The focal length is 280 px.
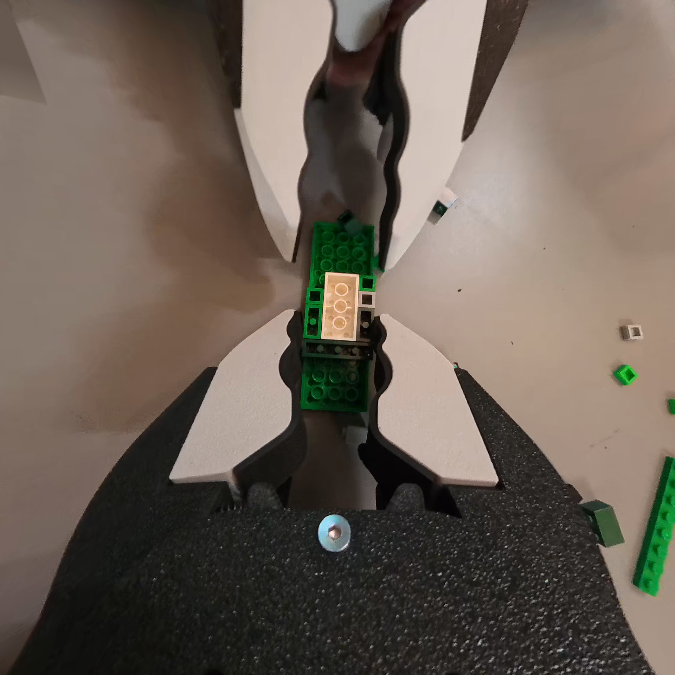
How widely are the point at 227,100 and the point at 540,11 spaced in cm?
21.3

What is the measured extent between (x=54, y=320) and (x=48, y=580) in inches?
4.58

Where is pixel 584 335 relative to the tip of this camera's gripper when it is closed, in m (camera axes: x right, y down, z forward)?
(0.133, 0.009, 0.010)

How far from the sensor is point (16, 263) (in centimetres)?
14.4

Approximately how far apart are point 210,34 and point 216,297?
6.47 inches

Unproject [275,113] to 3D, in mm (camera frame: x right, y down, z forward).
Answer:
(-21, -76, 96)

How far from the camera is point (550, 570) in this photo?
0.159ft

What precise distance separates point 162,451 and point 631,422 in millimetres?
211

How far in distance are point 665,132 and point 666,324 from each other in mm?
124

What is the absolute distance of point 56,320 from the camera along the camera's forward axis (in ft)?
0.46

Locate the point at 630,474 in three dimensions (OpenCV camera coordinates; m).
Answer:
(0.148, 0.069, 0.143)

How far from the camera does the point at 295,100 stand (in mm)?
95

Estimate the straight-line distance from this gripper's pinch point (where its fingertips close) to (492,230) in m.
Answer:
0.10

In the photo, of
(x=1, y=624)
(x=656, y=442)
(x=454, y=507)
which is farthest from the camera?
(x=656, y=442)

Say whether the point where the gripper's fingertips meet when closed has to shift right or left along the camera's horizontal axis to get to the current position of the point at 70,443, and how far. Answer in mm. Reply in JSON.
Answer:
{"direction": "left", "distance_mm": 125}

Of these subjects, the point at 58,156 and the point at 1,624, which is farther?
the point at 58,156

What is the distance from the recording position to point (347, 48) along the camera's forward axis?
0.12 meters

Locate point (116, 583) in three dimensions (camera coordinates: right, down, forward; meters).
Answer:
(-0.036, 0.040, 0.046)

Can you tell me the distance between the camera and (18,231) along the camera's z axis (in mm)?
146

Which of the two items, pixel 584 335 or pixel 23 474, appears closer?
pixel 23 474

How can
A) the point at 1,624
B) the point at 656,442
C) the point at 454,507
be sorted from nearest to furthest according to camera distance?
1. the point at 454,507
2. the point at 1,624
3. the point at 656,442

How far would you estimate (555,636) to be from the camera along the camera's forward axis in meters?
0.04

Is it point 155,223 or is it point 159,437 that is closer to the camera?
point 159,437

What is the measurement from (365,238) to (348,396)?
8.1 centimetres

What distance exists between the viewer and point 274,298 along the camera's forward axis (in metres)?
0.15

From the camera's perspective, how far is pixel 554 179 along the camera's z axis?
0.17 meters

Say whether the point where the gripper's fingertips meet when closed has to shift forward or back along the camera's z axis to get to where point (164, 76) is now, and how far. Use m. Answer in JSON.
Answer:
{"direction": "forward", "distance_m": 0.021}
